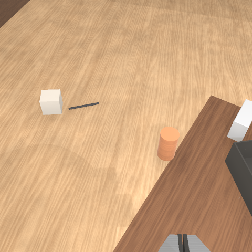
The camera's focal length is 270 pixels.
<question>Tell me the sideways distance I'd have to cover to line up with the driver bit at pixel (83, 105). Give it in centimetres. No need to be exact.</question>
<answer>Roughly 17 cm left.</answer>
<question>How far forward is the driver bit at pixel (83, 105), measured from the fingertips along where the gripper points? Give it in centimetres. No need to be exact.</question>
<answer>The driver bit at pixel (83, 105): 38 cm.</answer>
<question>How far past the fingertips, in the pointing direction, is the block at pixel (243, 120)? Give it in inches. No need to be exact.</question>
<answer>The block at pixel (243, 120) is 13 in ahead.</answer>
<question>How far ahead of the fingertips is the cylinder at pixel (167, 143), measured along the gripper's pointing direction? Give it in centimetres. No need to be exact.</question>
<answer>Looks like 28 cm.</answer>
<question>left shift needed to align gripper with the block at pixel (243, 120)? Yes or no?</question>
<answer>no</answer>
